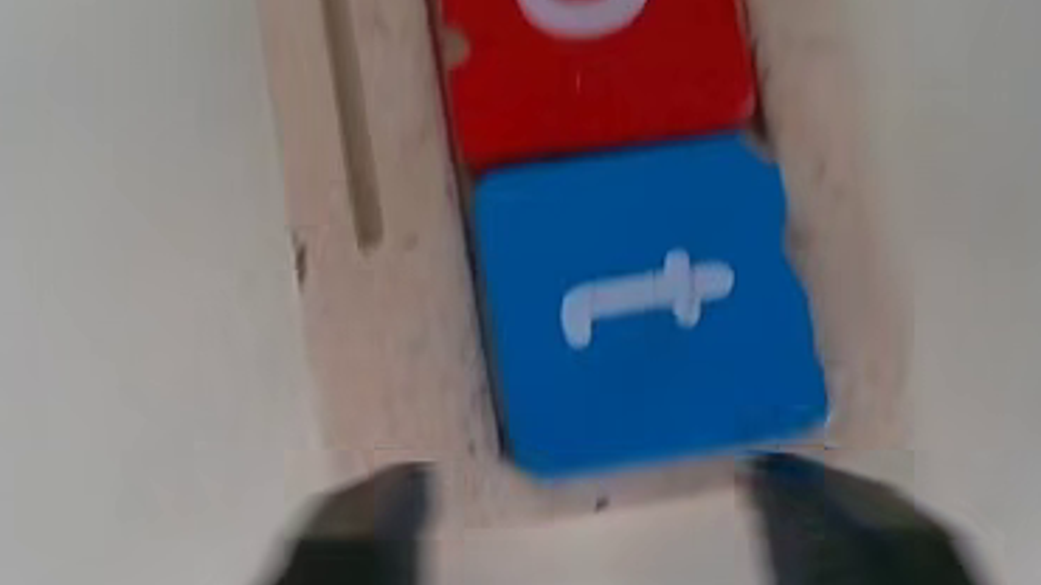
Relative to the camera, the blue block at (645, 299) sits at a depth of 113 mm.
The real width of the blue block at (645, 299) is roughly 32 mm.
